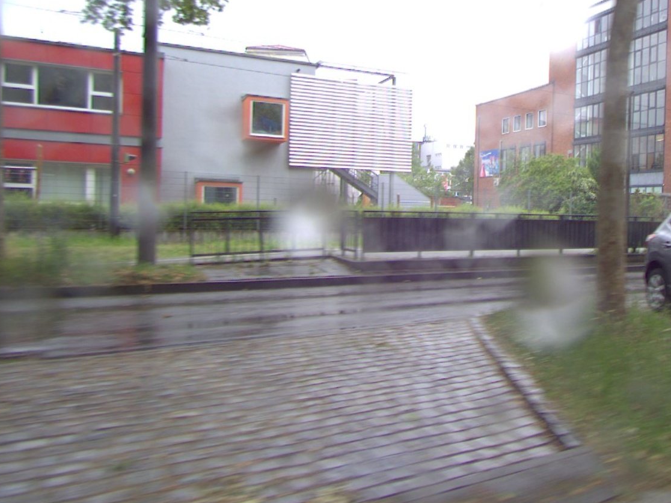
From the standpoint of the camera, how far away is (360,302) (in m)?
12.6

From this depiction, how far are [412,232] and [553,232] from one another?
4.22 m

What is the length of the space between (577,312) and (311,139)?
73.2 feet

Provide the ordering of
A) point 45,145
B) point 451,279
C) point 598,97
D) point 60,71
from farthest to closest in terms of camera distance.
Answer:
point 60,71 > point 45,145 > point 451,279 > point 598,97

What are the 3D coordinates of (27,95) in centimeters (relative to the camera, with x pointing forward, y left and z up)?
(2337, 1121, 556)

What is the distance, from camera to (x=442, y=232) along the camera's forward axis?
1346cm

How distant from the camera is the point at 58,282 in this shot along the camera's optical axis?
32.8 feet

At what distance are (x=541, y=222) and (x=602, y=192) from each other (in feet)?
29.8

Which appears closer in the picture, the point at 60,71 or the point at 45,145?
the point at 45,145

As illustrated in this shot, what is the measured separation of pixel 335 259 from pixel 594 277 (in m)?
6.75

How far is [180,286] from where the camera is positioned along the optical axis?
10710 millimetres

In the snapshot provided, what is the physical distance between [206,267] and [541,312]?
20.6 ft

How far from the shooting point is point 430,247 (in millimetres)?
13078

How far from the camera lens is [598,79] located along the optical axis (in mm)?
5816

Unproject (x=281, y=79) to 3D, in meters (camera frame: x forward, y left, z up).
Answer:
(26.71, 2.34, 7.43)

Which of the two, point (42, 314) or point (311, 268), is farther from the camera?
point (311, 268)

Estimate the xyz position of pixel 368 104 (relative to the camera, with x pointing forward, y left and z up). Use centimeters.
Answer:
(2777, -161, 666)

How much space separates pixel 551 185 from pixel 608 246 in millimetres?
28979

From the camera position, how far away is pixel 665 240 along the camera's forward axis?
7837 mm

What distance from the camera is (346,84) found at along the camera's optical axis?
27.4 metres

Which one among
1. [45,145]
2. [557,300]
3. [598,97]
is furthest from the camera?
[45,145]

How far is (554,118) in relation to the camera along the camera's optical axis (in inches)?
1936

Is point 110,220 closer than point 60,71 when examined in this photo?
Yes
